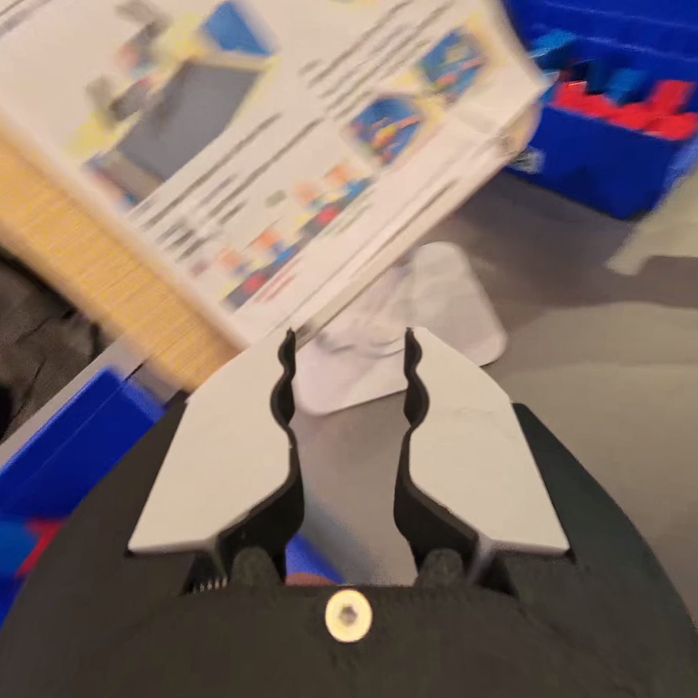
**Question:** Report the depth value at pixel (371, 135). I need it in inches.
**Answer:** approx. 9 in

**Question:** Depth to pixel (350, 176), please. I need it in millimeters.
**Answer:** approx. 235 mm

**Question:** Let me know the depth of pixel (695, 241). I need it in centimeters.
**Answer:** approx. 38 cm

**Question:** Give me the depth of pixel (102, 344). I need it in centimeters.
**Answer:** approx. 146 cm

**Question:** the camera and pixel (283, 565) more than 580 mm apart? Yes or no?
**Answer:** no

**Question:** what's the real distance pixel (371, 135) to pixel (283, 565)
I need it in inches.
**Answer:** approx. 12 in

